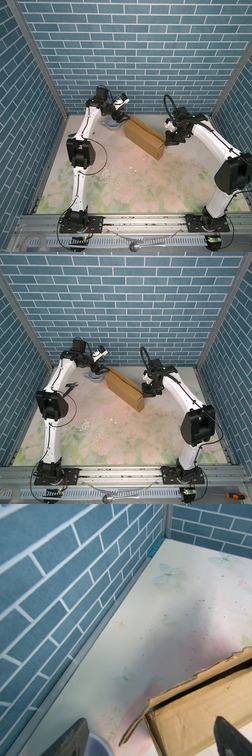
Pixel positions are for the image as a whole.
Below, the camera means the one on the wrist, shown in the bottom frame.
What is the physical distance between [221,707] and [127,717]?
20.7 centimetres

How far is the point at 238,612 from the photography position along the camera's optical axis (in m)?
0.379

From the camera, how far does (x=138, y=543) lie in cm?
51.1

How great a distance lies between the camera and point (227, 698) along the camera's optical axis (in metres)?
0.132

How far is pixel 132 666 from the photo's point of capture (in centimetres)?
34.4

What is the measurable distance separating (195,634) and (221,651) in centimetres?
7.9

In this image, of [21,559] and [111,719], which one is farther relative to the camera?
[111,719]

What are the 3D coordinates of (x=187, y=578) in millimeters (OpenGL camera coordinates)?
(221, 169, -485)

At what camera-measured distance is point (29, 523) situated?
23.3 centimetres

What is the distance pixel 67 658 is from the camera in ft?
1.259

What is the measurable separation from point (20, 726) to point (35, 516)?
1.191 feet

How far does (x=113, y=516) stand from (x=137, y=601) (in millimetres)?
202

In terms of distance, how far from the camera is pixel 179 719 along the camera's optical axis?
5.18 inches

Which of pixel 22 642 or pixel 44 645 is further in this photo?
pixel 44 645

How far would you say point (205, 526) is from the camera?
577mm

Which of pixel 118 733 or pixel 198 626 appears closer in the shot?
pixel 118 733

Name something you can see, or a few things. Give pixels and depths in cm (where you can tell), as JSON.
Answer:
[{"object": "box", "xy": [237, 689], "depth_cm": 13.4}, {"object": "lilac cup", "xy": [98, 746]}]

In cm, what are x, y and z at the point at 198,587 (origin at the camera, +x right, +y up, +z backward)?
(24.6, 13.4, -45.6)
